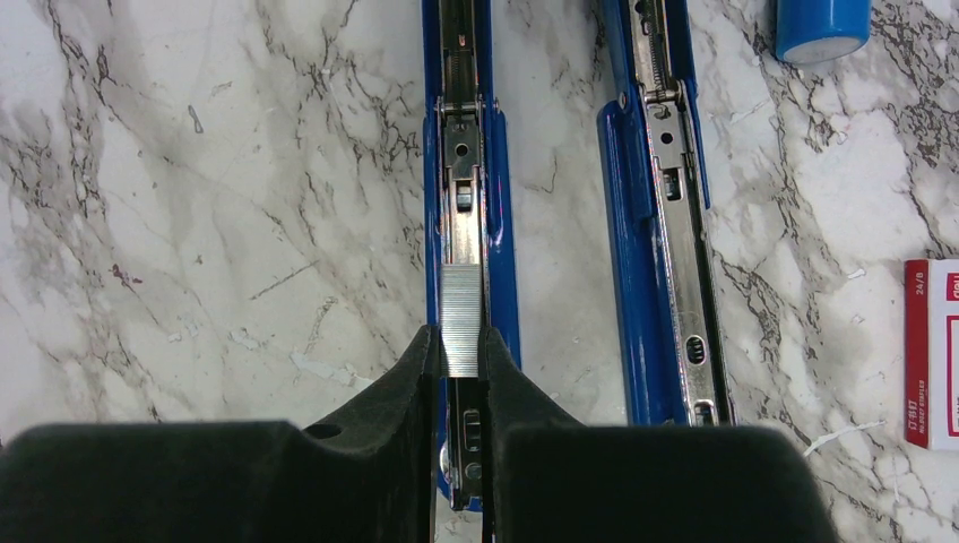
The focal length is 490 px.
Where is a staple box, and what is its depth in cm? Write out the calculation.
Position in the image: (934, 352)
Endpoints: (931, 259), (931, 449)
Span in the image = 449 − 259 = 190 px
Real span ≈ 6.8 cm
Depth = focal length × real span / span in the image = 490 × 6.8 / 190 = 17.5 cm
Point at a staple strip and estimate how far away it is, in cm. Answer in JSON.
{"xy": [460, 321], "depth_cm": 14.9}
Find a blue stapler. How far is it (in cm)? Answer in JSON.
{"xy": [639, 226], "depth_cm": 17.5}
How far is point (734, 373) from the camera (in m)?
0.187
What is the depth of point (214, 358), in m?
0.198
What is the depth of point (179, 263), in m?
0.199
